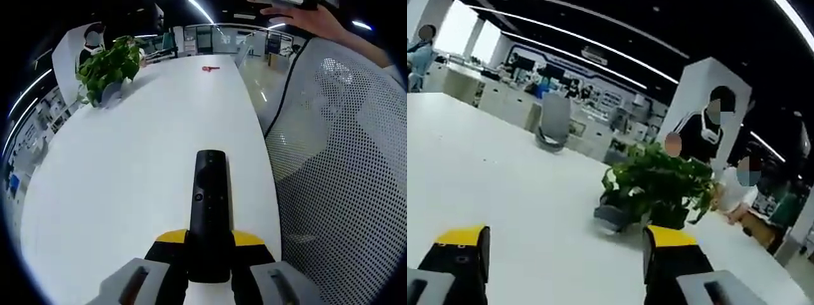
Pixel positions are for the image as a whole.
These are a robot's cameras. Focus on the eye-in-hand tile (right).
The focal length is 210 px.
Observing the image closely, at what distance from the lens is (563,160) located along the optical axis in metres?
1.01

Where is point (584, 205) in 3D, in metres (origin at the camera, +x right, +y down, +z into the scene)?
(-0.082, 0.178, 0.682)

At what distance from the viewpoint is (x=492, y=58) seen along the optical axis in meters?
4.66

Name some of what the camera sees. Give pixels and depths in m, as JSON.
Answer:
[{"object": "table", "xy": [498, 193], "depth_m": 0.495}, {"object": "potted green plant", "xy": [653, 189], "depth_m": 0.608}]

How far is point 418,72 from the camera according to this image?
60.88 inches

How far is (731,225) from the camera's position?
1.24 meters

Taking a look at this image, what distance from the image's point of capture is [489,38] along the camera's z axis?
448.1 centimetres

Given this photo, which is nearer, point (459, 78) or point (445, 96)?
point (445, 96)

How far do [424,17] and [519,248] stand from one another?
4.77 meters

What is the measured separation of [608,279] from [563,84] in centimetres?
507.4

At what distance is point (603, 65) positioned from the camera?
5260 mm

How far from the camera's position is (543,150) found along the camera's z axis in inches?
40.01

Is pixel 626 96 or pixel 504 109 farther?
pixel 626 96

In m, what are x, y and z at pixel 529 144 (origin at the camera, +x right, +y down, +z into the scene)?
(-0.403, -0.040, 1.001)

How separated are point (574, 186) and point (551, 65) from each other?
5.00 meters

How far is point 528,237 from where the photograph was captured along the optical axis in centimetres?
40.9

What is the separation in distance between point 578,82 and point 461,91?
301.3 cm

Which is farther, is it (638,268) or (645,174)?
(645,174)
